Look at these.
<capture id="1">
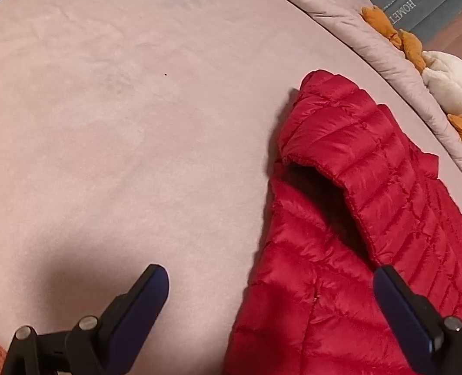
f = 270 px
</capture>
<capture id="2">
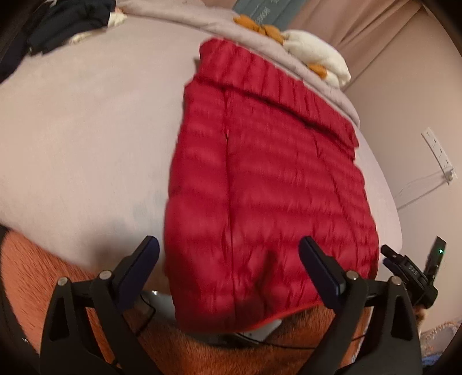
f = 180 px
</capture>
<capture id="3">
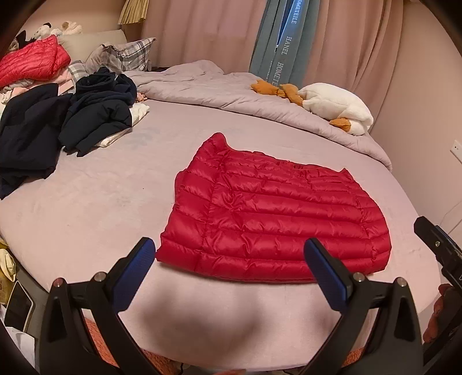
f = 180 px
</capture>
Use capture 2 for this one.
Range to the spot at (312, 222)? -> 0.164 metres
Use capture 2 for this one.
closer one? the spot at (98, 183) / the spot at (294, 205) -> the spot at (98, 183)
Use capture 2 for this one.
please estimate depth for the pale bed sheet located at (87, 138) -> 0.125 metres
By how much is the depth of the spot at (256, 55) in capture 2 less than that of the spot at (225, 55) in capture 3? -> 0.851 metres
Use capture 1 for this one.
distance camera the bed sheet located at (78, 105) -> 0.189 metres
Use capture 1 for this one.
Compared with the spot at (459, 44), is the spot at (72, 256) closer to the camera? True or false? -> true
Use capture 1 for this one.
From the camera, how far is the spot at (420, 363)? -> 0.054 metres
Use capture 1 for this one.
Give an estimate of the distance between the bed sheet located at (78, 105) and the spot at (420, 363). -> 0.261 metres
